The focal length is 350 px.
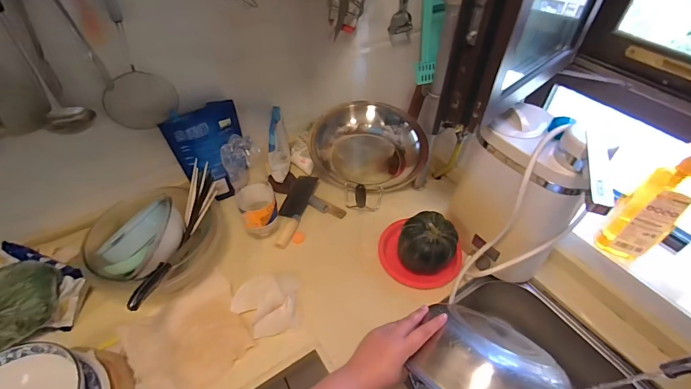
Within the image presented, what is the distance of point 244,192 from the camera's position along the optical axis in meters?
0.786

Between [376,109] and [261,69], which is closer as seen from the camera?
[376,109]

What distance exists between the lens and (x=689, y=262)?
26.81 inches

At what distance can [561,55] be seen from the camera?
26.83 inches

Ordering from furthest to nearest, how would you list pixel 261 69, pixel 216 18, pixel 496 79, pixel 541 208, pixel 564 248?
pixel 261 69 → pixel 216 18 → pixel 564 248 → pixel 541 208 → pixel 496 79

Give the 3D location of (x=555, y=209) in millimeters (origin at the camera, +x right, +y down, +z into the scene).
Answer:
(385, 27, 637)

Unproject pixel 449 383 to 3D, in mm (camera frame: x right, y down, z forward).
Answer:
(142, 259, 478)

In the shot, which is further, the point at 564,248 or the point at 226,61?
the point at 226,61

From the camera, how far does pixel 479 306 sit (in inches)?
34.82

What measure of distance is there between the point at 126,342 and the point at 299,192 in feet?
1.696

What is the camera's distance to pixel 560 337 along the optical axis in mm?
791

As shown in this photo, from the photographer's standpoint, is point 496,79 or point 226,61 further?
point 226,61

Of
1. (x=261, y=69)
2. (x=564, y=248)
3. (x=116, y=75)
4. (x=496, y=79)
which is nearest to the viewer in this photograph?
(x=496, y=79)

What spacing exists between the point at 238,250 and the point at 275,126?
34.1 centimetres

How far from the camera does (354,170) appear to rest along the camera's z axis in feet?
3.235

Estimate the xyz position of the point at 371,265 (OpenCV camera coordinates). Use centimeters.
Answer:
(6.5, 17.8, 87.8)

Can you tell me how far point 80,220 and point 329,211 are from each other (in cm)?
64.1

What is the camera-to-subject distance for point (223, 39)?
923mm

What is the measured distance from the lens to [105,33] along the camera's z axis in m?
0.671

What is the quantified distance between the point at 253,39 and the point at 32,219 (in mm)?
694

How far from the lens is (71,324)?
0.737m

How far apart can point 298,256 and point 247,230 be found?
5.91 inches

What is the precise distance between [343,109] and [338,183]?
204 mm
